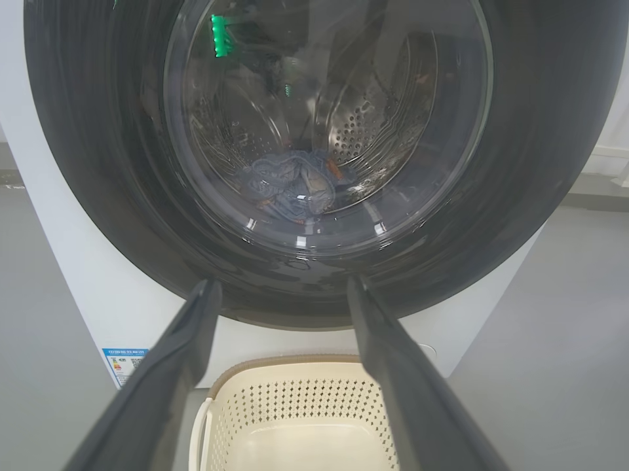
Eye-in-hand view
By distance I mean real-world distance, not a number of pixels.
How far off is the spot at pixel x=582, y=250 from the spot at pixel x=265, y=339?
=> 1.253 m
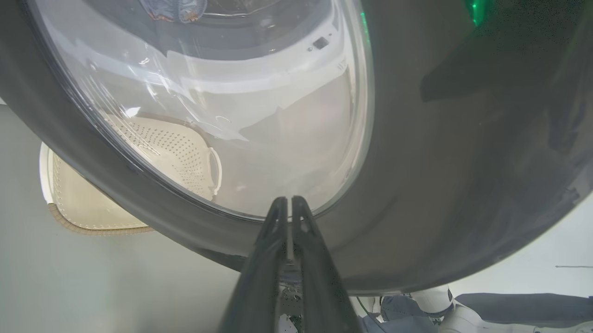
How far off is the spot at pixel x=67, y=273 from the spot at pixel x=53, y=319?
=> 0.079 m
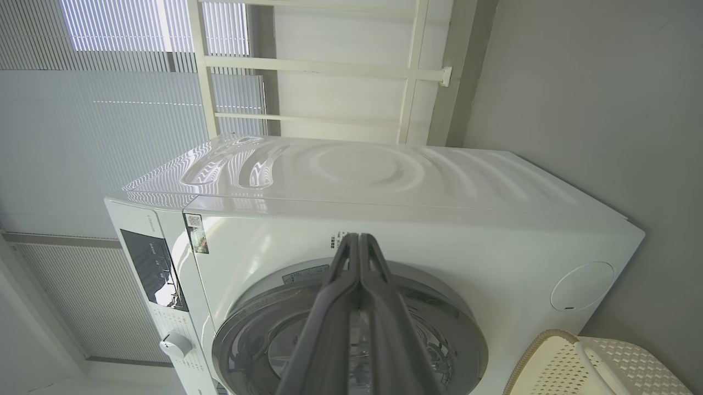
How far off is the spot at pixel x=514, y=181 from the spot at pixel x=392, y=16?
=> 0.957 m
